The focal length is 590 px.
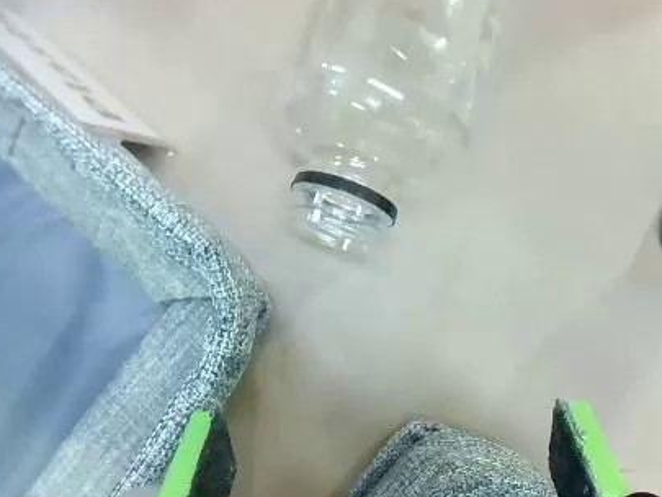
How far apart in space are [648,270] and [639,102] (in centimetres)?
9.1

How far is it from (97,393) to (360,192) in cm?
14.2

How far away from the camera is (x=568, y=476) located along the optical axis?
0.378 ft

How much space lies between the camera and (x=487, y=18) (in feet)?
0.890

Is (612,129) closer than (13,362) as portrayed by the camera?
No

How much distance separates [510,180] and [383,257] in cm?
7.2

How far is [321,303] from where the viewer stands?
10.04 inches

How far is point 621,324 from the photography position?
26.4cm

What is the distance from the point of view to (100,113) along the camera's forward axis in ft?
0.689

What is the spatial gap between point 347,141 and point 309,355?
9.4cm

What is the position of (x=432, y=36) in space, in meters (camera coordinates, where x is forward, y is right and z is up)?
(0.265, 0.046, 0.100)

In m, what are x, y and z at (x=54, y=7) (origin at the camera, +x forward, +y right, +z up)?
(0.266, -0.144, 0.124)

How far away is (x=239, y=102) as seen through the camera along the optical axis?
10.44 inches

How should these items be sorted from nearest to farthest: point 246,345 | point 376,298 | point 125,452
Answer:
1. point 246,345
2. point 125,452
3. point 376,298

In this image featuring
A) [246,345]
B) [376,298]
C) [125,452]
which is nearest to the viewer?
[246,345]

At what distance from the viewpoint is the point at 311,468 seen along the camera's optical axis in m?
0.244

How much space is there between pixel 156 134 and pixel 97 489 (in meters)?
0.155

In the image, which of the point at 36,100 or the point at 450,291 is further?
the point at 450,291

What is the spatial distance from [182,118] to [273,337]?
107 millimetres

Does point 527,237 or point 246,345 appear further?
point 527,237

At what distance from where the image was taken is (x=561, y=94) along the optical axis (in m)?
0.278

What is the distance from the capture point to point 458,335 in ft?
0.844

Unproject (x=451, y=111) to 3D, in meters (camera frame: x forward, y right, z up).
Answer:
(0.262, 0.054, 0.062)
